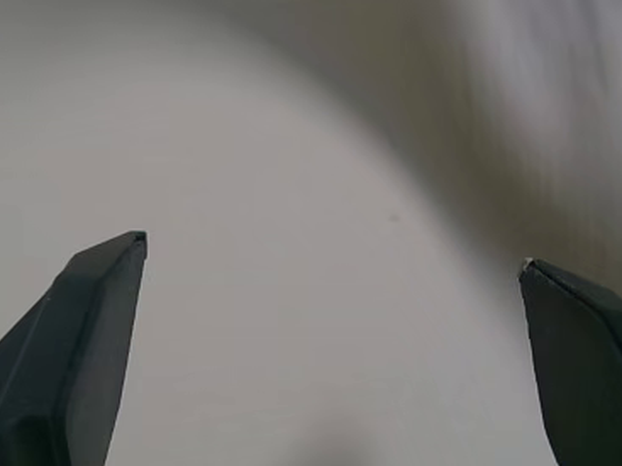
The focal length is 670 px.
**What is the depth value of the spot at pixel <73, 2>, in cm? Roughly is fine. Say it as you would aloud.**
Twenty-six centimetres

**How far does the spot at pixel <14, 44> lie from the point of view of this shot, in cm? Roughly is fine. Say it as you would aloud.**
Twenty-five centimetres

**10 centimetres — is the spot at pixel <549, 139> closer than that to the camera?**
No

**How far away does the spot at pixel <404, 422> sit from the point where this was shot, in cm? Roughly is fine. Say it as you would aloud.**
Twenty-two centimetres

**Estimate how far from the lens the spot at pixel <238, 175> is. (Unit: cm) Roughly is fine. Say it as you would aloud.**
Twenty-four centimetres

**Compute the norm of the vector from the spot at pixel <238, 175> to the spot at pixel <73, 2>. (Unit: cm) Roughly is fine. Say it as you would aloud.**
Ten centimetres

